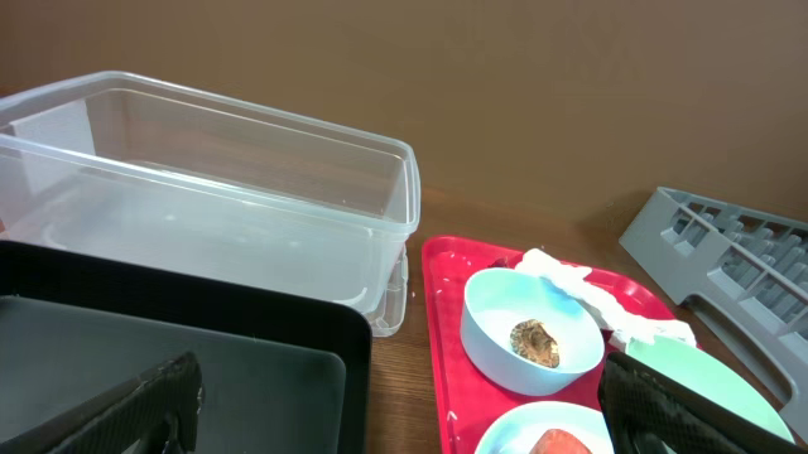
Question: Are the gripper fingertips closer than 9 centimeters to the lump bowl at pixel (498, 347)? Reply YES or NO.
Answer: NO

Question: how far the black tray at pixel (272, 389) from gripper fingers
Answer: approximately 20.5 centimeters

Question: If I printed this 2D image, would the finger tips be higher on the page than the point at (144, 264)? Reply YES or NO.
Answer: NO

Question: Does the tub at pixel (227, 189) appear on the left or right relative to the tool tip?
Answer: left

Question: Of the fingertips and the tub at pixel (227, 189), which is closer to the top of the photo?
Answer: the tub at pixel (227, 189)

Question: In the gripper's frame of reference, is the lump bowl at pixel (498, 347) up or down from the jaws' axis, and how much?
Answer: down: 13.5 centimeters

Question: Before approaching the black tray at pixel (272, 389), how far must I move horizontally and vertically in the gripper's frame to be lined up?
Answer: left: 8.6 centimeters and down: 14.0 centimeters

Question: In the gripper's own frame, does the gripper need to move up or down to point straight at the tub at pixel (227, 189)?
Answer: down

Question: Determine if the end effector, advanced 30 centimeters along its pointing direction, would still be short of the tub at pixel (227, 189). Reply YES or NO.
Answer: NO

